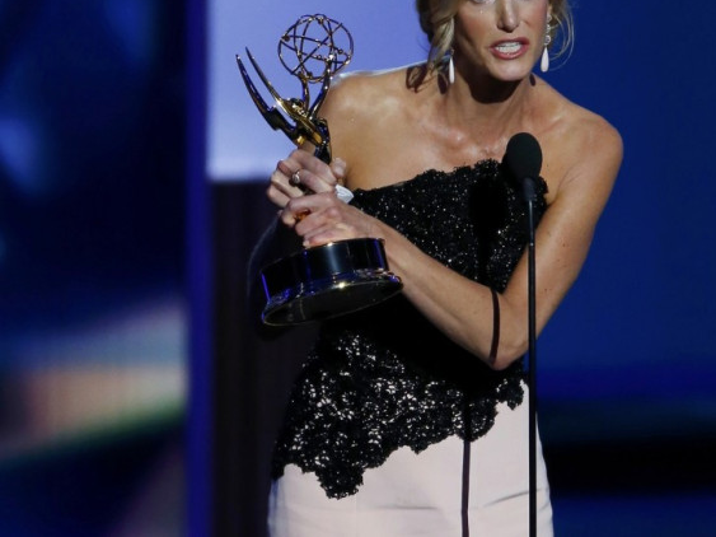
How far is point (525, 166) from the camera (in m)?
13.562
